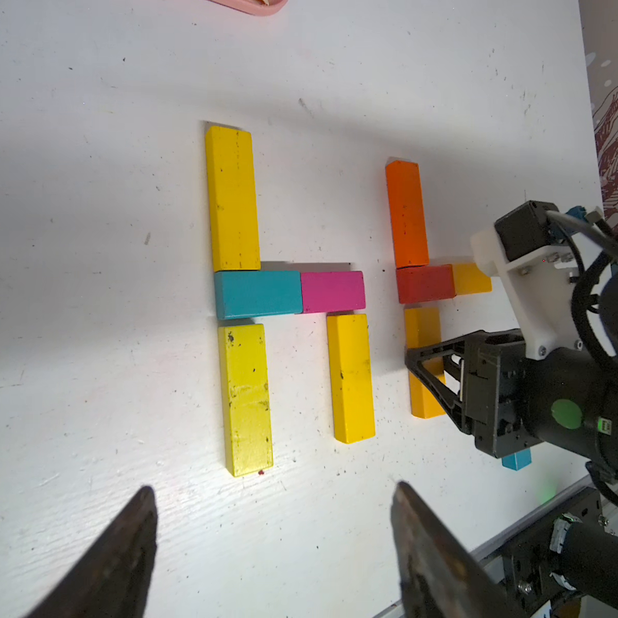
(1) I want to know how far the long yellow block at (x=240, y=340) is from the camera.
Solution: 22.2 cm
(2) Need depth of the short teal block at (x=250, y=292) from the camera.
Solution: 22.6 cm
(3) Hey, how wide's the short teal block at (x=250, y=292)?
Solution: 2.8 cm
